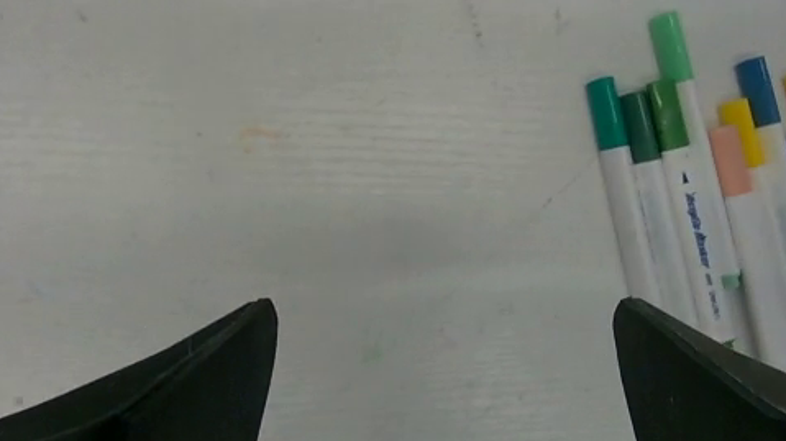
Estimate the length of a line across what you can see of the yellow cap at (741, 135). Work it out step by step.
True size ≈ 3.0 cm
Edge pixels: (731, 102), (751, 168)
Apparent size = sqrt((751 - 731)^2 + (168 - 102)^2) = 69 px
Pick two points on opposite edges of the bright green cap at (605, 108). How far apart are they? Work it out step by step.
True size ≈ 3.1 cm
Edge pixels: (599, 77), (613, 148)
Apparent size = sqrt((613 - 599)^2 + (148 - 77)^2) = 72 px
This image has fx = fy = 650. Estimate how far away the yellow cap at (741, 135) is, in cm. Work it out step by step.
Distance from the camera = focal length * true size / apparent size = 650 * 3.0 / 69 = 28.3 cm
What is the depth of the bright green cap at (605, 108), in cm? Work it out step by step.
Distance from the camera = focal length * true size / apparent size = 650 * 3.1 / 72 = 28.0 cm
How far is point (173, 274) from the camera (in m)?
0.26
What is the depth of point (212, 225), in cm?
26.1
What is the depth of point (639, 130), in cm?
27.5
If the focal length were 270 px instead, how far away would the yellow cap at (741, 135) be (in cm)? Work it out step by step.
Distance from the camera = focal length * true size / apparent size = 270 * 3.0 / 69 = 11.7 cm
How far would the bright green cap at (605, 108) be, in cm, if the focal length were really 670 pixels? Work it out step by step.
Distance from the camera = focal length * true size / apparent size = 670 * 3.1 / 72 = 28.8 cm
